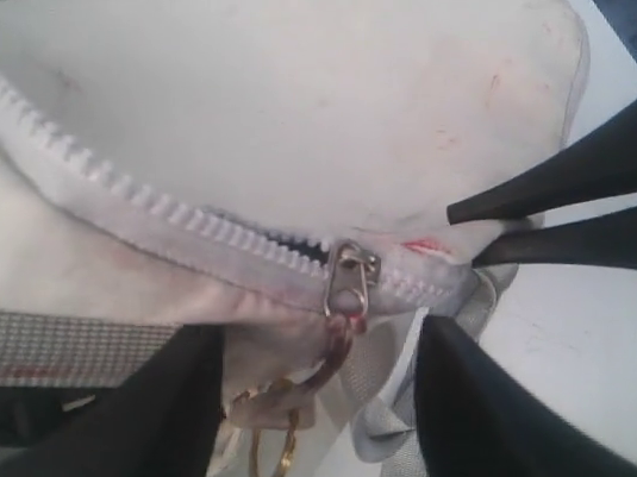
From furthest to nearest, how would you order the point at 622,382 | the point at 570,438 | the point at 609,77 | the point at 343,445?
the point at 609,77
the point at 622,382
the point at 343,445
the point at 570,438

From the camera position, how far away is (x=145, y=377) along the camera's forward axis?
0.090m

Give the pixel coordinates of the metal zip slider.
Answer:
(348, 278)

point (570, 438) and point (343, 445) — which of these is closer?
point (570, 438)

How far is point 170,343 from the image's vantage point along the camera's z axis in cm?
10.1

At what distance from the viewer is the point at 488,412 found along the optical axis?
0.303ft

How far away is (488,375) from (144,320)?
0.060 meters

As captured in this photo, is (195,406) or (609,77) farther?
(609,77)

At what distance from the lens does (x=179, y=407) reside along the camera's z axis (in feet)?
0.317

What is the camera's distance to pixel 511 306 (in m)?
0.421

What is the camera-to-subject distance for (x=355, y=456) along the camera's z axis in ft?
1.079

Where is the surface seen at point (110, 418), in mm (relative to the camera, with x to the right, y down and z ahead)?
(-27, 23, 78)

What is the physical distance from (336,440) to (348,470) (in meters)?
0.016

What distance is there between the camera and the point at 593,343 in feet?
1.482

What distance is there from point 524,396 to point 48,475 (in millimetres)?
66

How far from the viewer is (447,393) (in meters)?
0.113

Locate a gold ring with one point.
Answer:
(273, 459)

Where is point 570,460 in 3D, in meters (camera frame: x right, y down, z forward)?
(0.030, 0.026, 0.073)

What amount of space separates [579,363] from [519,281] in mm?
71
